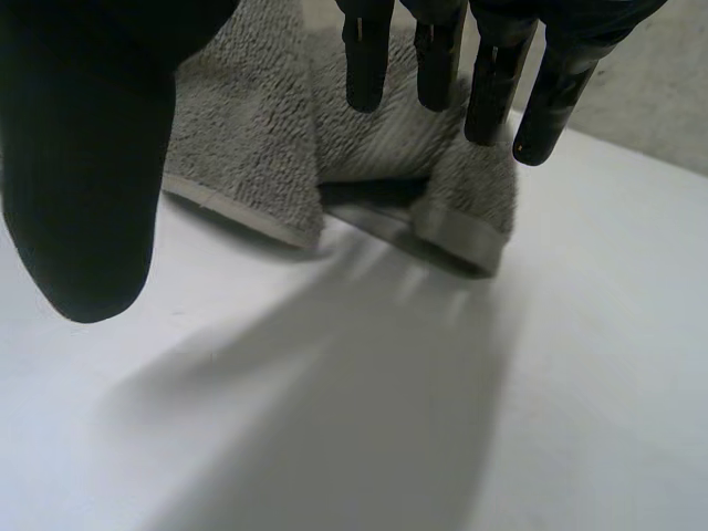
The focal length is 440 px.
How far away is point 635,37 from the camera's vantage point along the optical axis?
0.53m

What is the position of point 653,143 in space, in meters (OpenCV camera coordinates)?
(0.394, -0.154, 0.561)

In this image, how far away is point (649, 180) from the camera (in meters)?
0.51

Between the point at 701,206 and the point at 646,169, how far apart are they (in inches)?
3.03

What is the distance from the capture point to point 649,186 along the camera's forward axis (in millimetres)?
495

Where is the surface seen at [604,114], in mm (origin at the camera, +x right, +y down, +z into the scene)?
(339, -197, 576)

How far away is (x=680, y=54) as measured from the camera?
51.4cm

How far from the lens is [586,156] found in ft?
1.72

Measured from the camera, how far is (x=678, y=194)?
19.36 inches

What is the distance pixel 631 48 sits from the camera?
535 mm

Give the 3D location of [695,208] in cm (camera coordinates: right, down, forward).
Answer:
(37.6, -5.8, 47.0)

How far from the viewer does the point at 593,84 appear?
568 millimetres

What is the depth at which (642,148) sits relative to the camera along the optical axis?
56.9 centimetres
